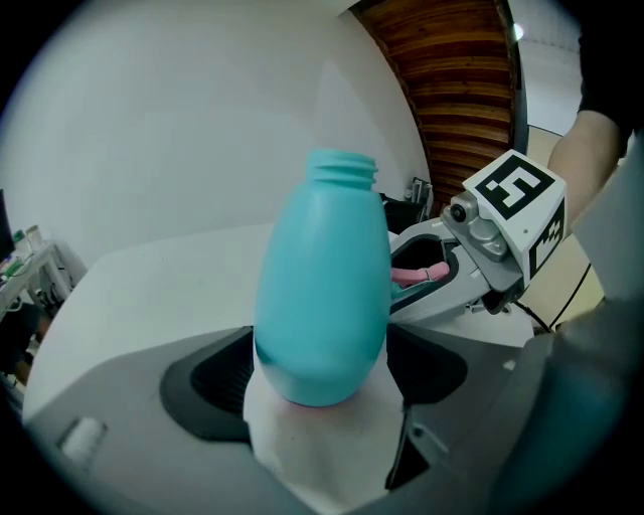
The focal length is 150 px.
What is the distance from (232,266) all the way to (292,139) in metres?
1.07

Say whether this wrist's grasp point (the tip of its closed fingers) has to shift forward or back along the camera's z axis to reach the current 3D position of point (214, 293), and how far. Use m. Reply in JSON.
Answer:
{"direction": "forward", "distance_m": 0.065}

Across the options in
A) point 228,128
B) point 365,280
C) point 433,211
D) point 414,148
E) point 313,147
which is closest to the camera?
point 365,280

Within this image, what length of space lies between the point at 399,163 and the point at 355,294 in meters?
2.23

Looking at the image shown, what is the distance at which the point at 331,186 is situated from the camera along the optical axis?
0.182 feet

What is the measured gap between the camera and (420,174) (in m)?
2.06

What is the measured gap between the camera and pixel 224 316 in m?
0.15

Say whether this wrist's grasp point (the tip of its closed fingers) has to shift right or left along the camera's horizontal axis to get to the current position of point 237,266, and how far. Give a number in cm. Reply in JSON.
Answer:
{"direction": "left", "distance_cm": 14.9}

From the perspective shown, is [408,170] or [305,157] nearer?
[305,157]

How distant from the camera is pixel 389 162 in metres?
1.54

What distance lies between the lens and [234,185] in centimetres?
85.1

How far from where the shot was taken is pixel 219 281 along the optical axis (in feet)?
0.64

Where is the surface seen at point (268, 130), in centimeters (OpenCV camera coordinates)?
(-35.0, -81.8, 78.6)

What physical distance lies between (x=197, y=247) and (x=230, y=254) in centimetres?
9.2

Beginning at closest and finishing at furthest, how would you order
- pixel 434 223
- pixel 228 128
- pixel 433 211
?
pixel 434 223 → pixel 228 128 → pixel 433 211

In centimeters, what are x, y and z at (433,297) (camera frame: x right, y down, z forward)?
(9.1, 3.4, 10.6)

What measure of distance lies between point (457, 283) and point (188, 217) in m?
1.20

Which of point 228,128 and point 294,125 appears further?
point 294,125

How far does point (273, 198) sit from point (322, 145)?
57.8 cm

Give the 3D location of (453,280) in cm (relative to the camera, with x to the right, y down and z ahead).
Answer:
(10.8, 2.0, 10.1)

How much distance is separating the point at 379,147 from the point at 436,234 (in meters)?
1.73

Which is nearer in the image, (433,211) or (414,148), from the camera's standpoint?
(414,148)

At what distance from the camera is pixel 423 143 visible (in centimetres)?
175.3

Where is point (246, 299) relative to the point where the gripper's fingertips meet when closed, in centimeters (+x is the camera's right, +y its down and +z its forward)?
(-10.6, 0.3, 6.9)

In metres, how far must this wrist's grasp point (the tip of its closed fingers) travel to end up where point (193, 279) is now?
0.22

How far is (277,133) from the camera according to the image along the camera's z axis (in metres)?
0.82

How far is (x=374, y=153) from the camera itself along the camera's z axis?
135.9 centimetres
